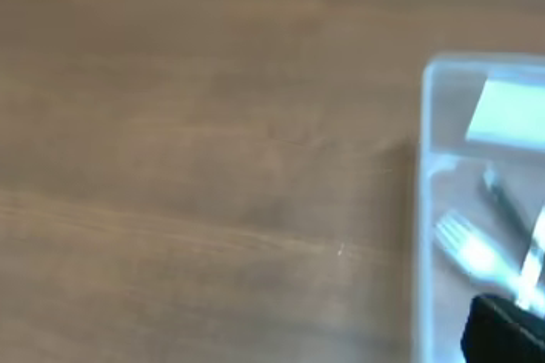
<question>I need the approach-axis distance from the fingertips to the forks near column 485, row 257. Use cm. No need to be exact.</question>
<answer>Counting only the direction the gripper points, the forks near column 485, row 257 is ahead of the jaw tips by 23 cm.</answer>
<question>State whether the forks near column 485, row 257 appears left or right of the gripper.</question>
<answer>To grasp the forks near column 485, row 257, the jaws have to slide right.</answer>
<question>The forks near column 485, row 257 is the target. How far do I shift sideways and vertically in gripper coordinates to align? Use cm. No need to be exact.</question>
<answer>To center the forks near column 485, row 257 on the tool axis, the gripper moves 20 cm to the right and 18 cm down.</answer>
